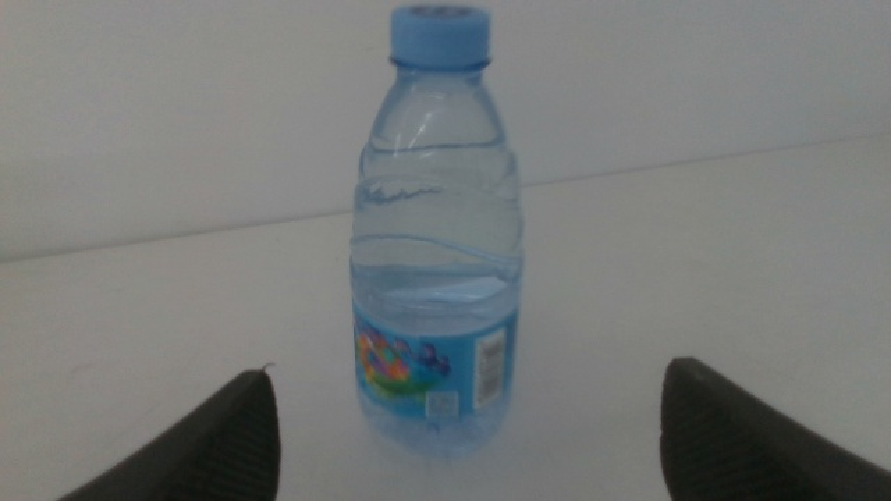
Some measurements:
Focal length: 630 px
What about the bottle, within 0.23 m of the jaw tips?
Yes

